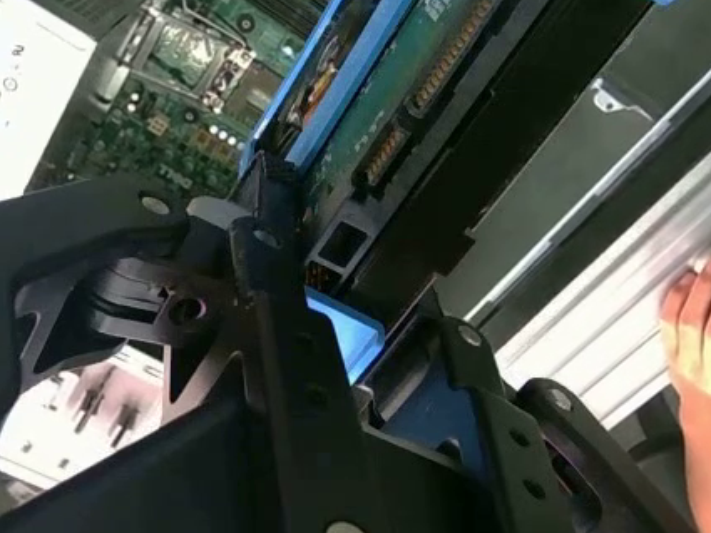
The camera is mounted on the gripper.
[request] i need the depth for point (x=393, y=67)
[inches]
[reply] 5.1
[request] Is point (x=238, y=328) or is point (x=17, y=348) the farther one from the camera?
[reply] point (x=238, y=328)
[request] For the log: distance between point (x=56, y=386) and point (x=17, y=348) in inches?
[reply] 22.5
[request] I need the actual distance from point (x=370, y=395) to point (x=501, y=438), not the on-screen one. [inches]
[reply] 1.5
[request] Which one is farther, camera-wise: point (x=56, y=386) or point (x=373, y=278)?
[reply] point (x=56, y=386)
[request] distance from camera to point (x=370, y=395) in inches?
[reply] 5.1
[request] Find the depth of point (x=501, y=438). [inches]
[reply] 3.7
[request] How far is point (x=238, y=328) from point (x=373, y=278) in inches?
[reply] 1.6
